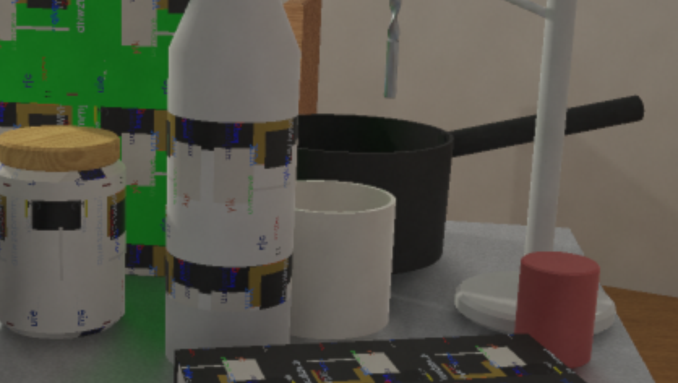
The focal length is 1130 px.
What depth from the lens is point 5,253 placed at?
68.8 centimetres

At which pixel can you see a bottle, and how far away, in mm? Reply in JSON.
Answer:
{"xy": [232, 130], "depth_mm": 621}

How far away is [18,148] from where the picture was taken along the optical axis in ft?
2.198

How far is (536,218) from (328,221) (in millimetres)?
154

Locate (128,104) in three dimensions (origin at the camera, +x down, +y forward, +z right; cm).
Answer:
(-6.2, 79.9, -15.0)

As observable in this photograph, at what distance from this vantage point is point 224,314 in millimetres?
646

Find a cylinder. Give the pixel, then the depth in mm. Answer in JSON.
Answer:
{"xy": [558, 304], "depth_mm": 687}

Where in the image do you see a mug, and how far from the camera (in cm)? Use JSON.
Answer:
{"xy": [341, 260], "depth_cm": 71.2}

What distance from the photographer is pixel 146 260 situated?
82.6 cm

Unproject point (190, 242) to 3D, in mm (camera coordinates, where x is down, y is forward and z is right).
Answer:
(29, 642, -85)

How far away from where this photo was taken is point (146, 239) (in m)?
0.822

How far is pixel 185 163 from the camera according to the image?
63.4 cm

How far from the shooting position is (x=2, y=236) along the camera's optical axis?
27.05 inches

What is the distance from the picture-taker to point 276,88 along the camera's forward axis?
62.6 cm
